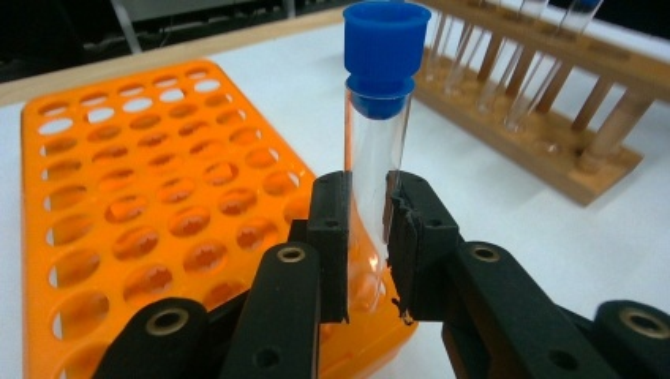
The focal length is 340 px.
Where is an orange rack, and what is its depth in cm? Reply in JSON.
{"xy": [168, 180], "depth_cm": 16.8}
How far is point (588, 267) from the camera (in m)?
0.195
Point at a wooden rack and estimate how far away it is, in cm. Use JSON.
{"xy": [577, 158], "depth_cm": 23.9}
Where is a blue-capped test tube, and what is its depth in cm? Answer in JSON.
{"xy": [384, 24], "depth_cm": 5.5}
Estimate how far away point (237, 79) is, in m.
0.337
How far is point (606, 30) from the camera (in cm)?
44.6
